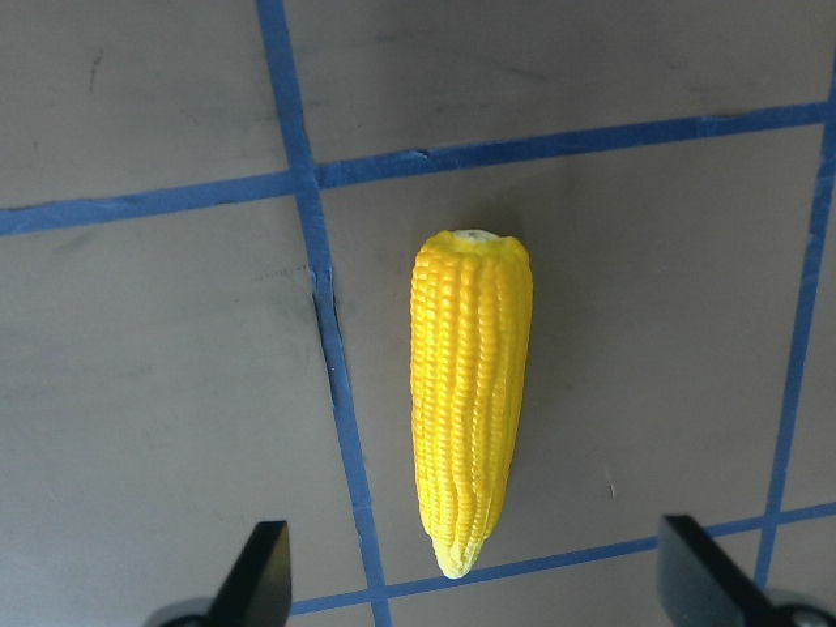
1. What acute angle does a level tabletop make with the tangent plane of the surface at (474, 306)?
Approximately 8 deg
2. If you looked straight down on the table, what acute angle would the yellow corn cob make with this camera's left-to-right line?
Approximately 89 deg
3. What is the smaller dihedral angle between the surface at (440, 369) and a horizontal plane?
Approximately 36 deg
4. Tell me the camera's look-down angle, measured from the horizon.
Approximately 66 deg
